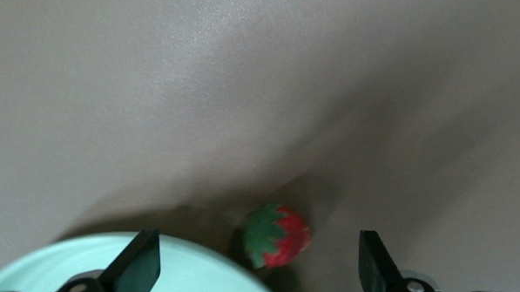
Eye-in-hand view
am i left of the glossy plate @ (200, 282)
no
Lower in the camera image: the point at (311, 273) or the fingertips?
the point at (311, 273)
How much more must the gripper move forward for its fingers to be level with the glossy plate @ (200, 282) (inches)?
0.9
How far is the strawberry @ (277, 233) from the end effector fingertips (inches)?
0.4
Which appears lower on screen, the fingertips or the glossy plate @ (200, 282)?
the glossy plate @ (200, 282)
